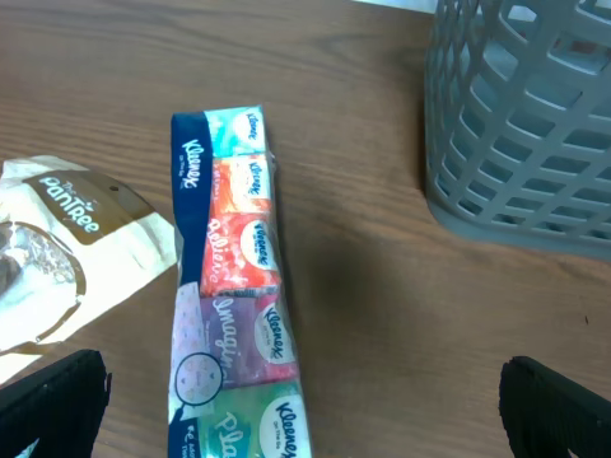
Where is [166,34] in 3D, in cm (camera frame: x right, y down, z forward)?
(-15.8, -21.9, 46.4)

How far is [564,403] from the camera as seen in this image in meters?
0.07

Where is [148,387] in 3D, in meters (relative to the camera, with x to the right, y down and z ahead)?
(-0.103, 0.104, 0.270)

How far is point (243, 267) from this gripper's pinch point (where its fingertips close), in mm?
163

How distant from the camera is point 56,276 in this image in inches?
11.24

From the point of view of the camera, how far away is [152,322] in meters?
0.29

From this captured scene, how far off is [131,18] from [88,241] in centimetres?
31.7

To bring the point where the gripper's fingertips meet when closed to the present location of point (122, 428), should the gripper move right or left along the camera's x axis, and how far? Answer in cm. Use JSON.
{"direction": "left", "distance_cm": 11.3}

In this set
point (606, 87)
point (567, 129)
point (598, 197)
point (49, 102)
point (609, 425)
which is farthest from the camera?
point (49, 102)

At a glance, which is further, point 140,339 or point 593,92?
point 140,339

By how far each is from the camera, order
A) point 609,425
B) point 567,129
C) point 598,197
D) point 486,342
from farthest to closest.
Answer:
point 486,342, point 598,197, point 567,129, point 609,425

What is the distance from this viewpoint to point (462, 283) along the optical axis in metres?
0.33

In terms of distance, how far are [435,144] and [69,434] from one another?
0.944ft

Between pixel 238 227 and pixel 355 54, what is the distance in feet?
0.99

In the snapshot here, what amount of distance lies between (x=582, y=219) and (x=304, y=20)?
37.8 centimetres

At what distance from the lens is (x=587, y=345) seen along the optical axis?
0.31 metres

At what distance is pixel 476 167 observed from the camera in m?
0.26

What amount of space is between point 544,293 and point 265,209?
23.3cm

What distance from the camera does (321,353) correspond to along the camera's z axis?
291mm

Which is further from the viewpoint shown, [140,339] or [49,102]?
[49,102]

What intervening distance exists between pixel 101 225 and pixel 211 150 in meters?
0.10

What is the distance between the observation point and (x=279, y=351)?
0.24 m

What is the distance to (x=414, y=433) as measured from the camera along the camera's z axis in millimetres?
269

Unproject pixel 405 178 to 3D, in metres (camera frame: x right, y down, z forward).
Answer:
(0.092, -0.046, 0.380)

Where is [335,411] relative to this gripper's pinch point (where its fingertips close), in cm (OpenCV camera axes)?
(2.1, 8.7, 17.7)

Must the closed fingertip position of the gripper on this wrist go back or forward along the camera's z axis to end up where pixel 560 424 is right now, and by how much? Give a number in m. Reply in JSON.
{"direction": "back", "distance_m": 0.022}

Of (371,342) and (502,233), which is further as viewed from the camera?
(502,233)
